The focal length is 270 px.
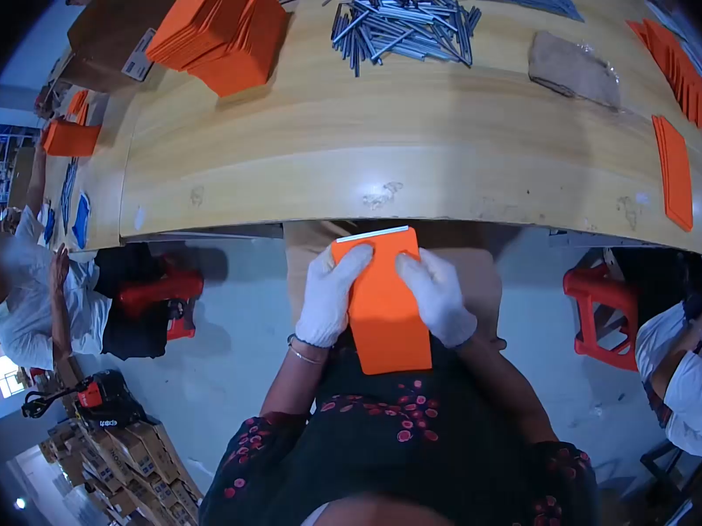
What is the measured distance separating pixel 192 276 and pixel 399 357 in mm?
1241

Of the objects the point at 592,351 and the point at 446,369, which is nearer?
the point at 446,369

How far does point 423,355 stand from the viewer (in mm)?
332

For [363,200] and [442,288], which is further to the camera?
[363,200]

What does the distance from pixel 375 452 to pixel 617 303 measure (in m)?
1.072

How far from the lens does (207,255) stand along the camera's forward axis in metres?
1.195

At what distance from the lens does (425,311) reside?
0.289 metres

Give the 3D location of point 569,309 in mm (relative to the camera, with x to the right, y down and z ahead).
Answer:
(904, 180, 845)

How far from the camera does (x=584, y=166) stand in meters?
0.250

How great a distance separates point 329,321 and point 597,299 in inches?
40.89

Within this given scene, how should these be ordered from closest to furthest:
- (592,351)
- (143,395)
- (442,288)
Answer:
(442,288), (592,351), (143,395)

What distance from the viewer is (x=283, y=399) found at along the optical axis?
1.075ft

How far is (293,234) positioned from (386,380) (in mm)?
319

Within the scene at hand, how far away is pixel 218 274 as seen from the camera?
1.206 m

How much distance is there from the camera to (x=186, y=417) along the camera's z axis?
4.495 feet

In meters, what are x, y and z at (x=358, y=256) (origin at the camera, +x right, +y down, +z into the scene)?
(0.009, -0.007, 0.302)

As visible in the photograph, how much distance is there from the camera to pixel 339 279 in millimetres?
304

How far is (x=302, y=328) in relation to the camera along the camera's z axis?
0.317 metres

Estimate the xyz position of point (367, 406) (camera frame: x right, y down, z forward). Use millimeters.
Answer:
(18, 160, 274)

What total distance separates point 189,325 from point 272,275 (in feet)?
1.966

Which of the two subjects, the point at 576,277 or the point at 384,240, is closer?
the point at 384,240

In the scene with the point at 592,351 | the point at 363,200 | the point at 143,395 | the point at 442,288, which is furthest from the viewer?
the point at 143,395

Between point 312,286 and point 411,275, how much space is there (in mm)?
115
